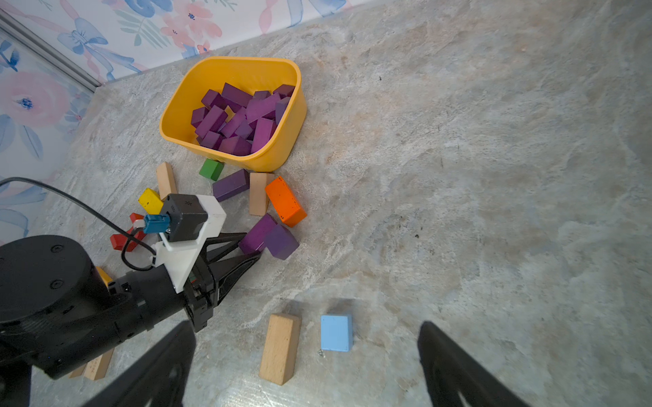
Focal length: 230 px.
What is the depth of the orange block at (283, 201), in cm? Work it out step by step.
Real size ≈ 6.9 cm
Endpoints: (270, 182), (298, 223)
Size in pixels = √((298 − 270)² + (223 − 182)²) = 50 px
Depth = focal length × real size ÷ size in pixels = 230 × 6.9 ÷ 50 = 31.7 cm
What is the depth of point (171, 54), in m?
0.57
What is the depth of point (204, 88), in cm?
45.4
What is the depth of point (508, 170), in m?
0.28
